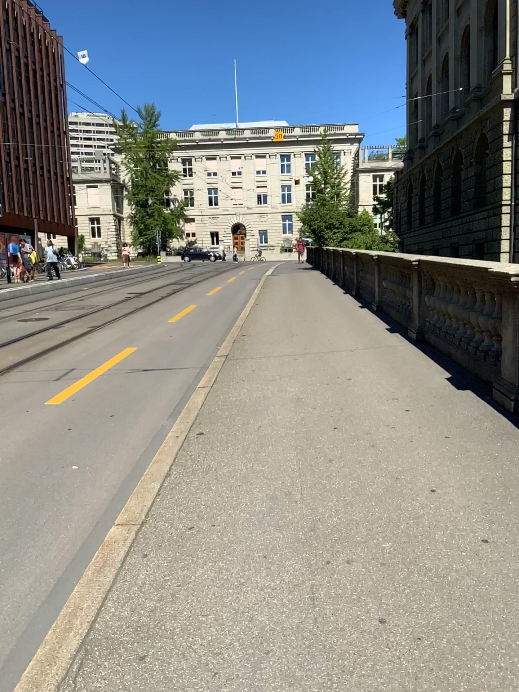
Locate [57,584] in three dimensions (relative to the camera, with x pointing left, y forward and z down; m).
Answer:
(0.90, 2.55, 1.06)

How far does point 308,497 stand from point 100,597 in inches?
47.7

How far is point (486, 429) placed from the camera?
13.0 feet

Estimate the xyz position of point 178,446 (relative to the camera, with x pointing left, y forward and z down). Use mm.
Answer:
(580, 4070, 720)

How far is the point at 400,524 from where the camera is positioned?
2.77 m

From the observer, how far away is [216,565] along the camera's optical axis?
2.53 metres

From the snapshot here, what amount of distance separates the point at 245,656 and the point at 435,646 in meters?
0.64

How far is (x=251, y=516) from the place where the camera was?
9.69 feet

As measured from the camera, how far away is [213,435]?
4195mm

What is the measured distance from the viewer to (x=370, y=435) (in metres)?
3.94

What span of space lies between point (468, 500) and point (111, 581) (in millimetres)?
1790

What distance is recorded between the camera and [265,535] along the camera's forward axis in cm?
276

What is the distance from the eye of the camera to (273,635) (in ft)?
6.77

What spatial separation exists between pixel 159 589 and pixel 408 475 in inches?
62.4

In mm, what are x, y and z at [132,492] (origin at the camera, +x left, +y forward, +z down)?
(744, 3348, 859)

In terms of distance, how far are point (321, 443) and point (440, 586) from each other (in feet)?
5.42

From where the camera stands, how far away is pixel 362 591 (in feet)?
7.46
